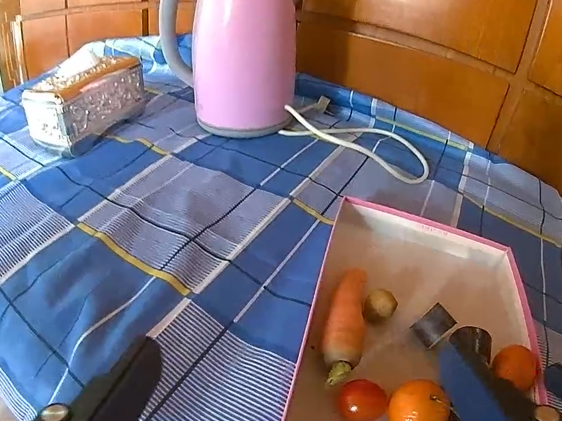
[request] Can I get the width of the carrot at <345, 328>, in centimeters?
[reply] 2.8 centimeters
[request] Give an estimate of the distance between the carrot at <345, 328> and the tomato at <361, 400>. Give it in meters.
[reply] 0.049 meters
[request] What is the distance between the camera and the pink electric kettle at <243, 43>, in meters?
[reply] 0.383 meters
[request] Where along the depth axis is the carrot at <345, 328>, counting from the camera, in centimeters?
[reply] 22.3 centimeters
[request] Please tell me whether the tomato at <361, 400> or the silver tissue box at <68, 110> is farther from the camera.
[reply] the silver tissue box
